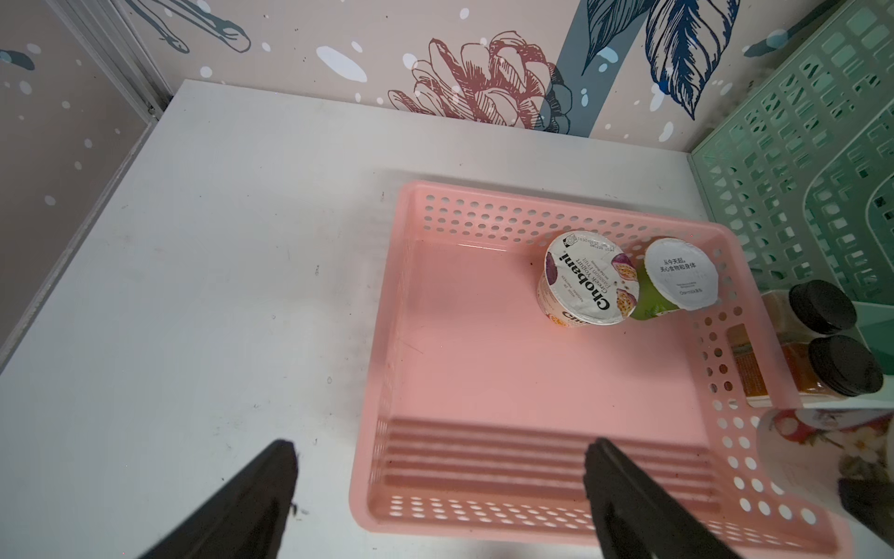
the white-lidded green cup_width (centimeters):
7.3
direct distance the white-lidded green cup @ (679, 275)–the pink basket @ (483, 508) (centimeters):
26.3
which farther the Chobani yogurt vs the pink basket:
Chobani yogurt
